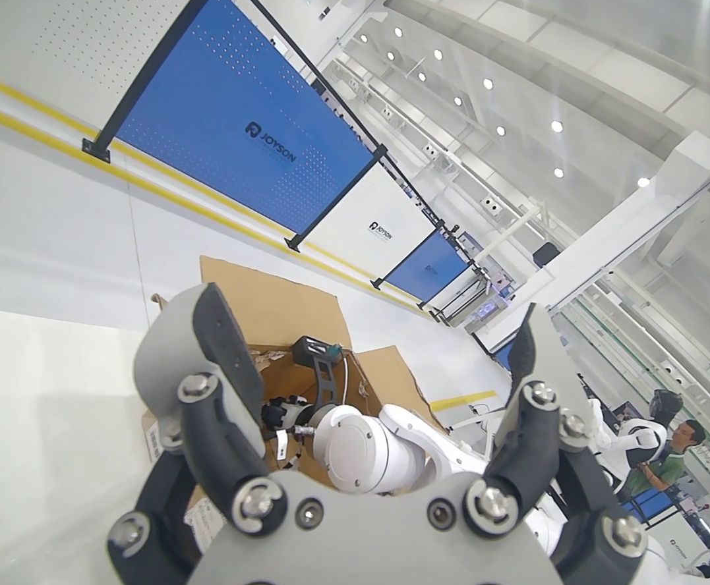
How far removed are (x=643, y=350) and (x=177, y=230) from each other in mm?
9457

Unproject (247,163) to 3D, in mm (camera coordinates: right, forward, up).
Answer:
(-730, 2168, 879)

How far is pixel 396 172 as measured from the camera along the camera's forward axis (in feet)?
9.268

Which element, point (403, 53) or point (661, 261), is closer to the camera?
point (661, 261)

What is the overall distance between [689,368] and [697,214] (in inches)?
139.69

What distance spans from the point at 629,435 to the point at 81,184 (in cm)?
359.0

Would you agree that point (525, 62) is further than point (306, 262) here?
Yes

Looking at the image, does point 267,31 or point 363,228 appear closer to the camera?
point 267,31

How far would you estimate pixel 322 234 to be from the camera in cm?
298.1

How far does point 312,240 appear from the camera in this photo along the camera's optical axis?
298.9 cm

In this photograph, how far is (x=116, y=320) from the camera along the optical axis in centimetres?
117.0

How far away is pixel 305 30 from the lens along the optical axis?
26.687 feet

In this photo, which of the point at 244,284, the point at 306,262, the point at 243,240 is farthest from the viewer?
the point at 306,262

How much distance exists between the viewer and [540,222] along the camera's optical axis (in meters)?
7.585

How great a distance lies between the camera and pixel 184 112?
1.782 meters

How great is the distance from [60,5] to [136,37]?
301 millimetres

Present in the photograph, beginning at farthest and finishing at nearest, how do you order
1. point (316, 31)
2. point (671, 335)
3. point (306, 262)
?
point (316, 31) > point (671, 335) > point (306, 262)

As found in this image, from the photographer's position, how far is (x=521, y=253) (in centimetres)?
760.4

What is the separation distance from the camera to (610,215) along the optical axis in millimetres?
5864

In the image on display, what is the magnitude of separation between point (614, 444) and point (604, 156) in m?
7.503

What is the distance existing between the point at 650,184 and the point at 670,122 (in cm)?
125.3

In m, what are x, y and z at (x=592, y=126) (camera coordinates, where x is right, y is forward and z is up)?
(5.572, 6.766, 3.918)

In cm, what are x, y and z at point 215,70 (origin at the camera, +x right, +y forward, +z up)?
(-76.0, 169.4, 120.3)
